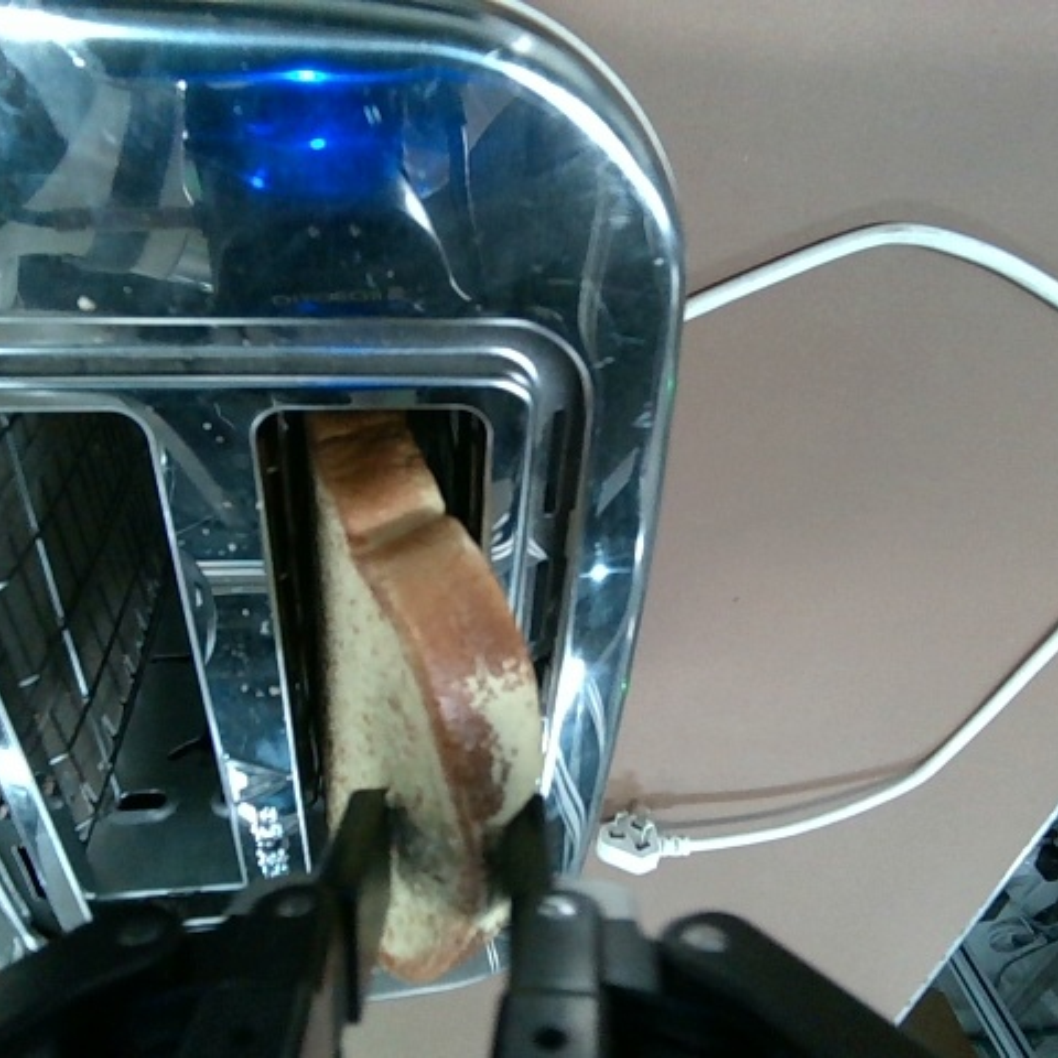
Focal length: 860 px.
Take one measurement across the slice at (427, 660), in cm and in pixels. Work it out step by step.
True span ≈ 9.7 cm
Edge pixels: (416, 442), (445, 971)
Apparent span = √((445 − 416)² + (971 − 442)²) = 530 px
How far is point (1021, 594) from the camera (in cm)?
44.1
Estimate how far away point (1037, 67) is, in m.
0.29
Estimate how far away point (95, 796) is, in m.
0.21
